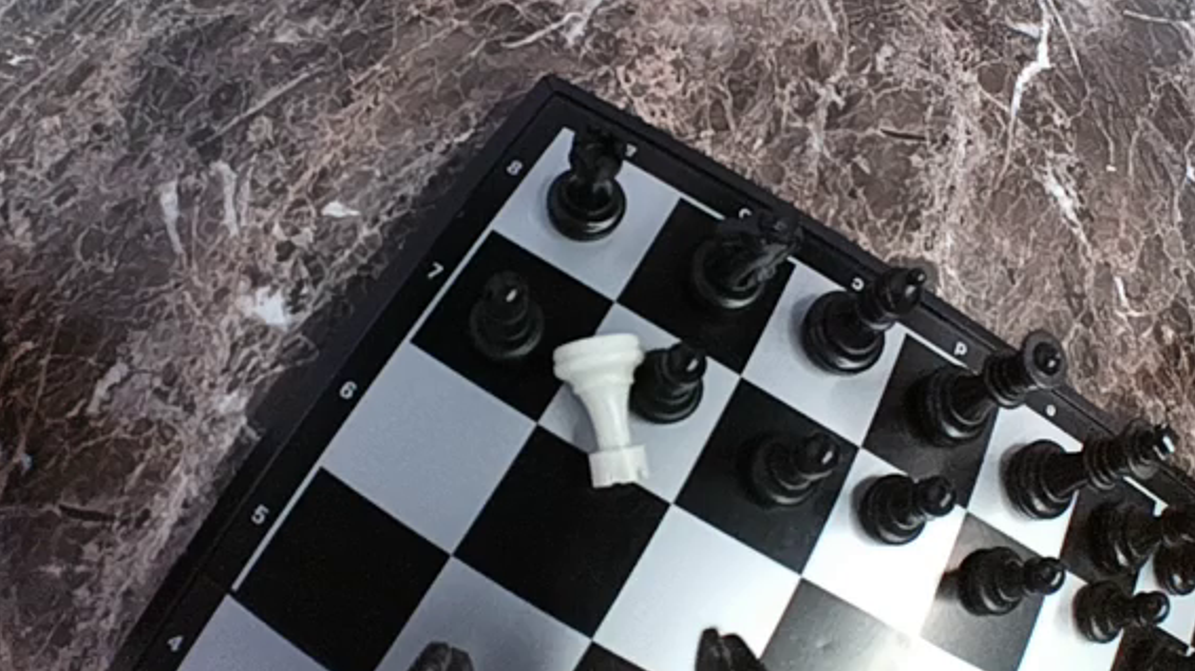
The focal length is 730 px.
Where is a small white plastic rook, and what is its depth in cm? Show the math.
Location: (598, 368)
Endpoints: (595, 339), (617, 483)
Apparent size = √((617 - 595)² + (483 - 339)²) = 146 px
Physical size ≈ 2.8 cm
Distance = focal length · physical size / apparent size = 730 · 2.8 / 146 = 14.0 cm
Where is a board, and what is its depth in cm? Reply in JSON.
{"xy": [414, 511], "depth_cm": 13.5}
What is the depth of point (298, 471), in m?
0.135
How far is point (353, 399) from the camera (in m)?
0.142
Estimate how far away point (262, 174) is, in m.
0.179
